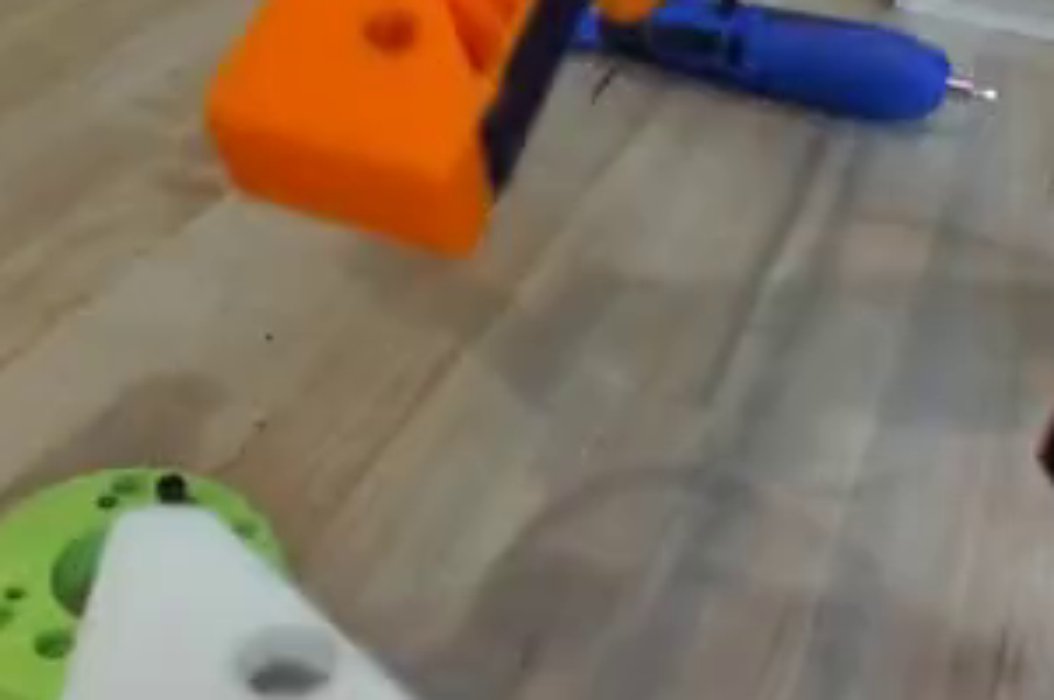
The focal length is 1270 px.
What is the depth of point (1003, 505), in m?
0.432
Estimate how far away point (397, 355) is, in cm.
47.2
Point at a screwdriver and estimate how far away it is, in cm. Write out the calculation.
Position in the image: (779, 57)
Opposite edges: (757, 96), (772, 10)
Apparent span = √((772 - 757)² + (96 - 10)²) = 87 px
True span ≈ 4.4 cm
Distance = focal length · true span / apparent span = 1270 · 4.4 / 87 = 64.2 cm
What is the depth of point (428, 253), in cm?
52.9
